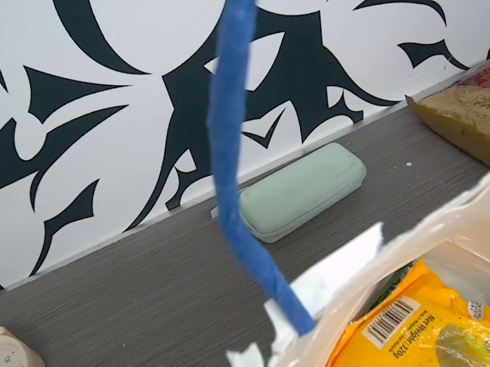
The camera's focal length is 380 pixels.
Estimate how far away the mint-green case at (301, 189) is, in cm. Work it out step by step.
True span: about 7.6 cm
Opposite edges: (286, 165), (317, 214)
Span in the image = sqrt((317 - 286)^2 + (214 - 165)^2) = 58 px
Distance = focal length * true span / span in the image = 380 * 7.6 / 58 = 49.8 cm
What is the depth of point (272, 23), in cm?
50.1
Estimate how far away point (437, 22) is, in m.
0.61
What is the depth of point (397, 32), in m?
0.59
